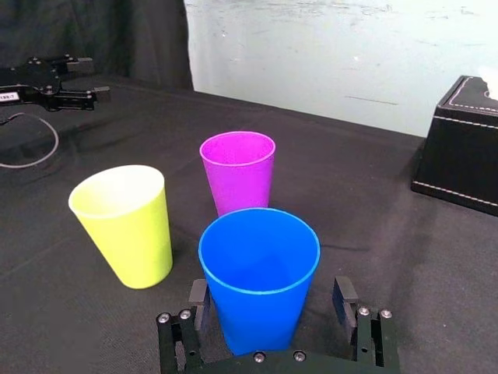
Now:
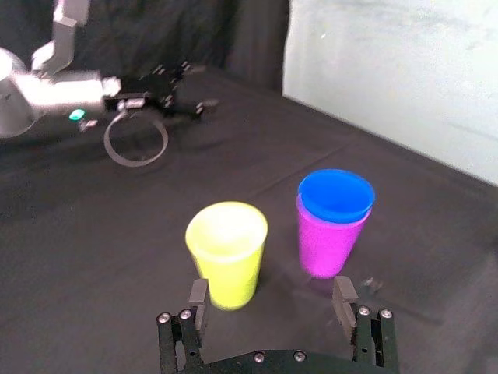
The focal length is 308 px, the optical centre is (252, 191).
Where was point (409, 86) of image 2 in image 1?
[310, 68]
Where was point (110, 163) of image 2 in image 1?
out of view
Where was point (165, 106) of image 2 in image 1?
[45, 95]
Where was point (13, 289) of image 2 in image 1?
out of view
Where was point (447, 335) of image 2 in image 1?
[375, 258]
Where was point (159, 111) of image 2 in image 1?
[41, 105]
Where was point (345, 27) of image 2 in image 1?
[242, 23]
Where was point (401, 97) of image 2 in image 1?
[305, 80]
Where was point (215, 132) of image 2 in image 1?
[121, 130]
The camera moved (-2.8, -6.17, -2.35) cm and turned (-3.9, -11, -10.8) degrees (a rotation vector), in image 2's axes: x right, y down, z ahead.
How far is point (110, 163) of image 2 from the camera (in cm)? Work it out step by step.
Match in image 1: out of view, so can't triangulate
Estimated depth: about 47.5 cm
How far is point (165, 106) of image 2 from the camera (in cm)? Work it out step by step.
Match in image 1: (45, 95)
Lens distortion: small
Corrected for the turn = (45, 95) rotated by (3.9, 11, 10.8) degrees = (139, 52)
Shift in y = 52 - 106 = -54 px
Pixels from centre = 52 - 191 = -139 px
Depth = (focal length * move down - pixels from centre * move ahead) / shift = (308 * (-6.17) - (-139) * (-2.35)) / (-54) = (-1900.36 - 326.65) / (-54) = -2227.01 / (-54) = 41.2 cm
